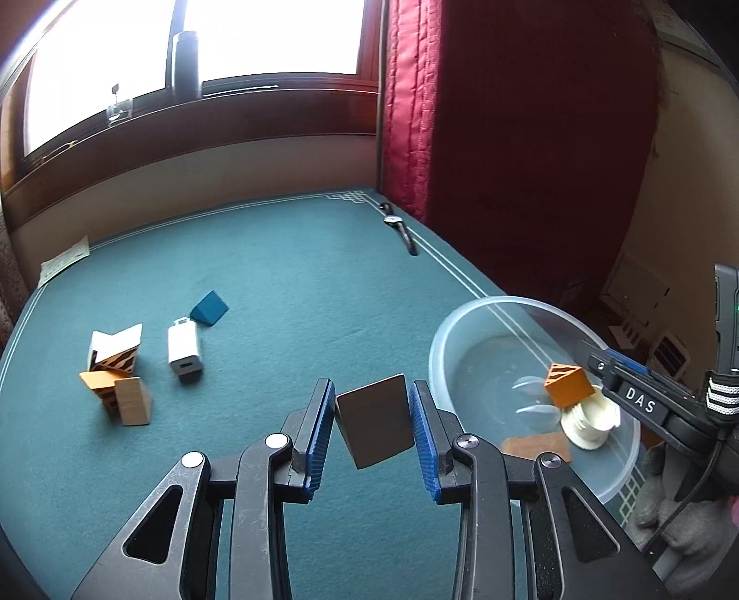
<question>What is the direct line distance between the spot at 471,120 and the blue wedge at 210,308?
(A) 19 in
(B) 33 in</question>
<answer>A</answer>
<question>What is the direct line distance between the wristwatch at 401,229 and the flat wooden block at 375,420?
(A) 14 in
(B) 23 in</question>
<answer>A</answer>
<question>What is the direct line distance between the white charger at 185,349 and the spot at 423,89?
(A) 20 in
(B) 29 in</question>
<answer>A</answer>
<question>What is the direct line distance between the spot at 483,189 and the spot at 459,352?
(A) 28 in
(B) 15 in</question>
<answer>B</answer>
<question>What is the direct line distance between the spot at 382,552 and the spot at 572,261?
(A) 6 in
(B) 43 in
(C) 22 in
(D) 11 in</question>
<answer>B</answer>
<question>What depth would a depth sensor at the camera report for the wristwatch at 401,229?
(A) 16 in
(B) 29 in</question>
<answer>A</answer>
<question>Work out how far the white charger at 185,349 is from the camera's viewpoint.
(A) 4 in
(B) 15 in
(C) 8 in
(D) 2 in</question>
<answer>C</answer>
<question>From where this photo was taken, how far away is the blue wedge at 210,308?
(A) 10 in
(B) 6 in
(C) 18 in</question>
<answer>A</answer>
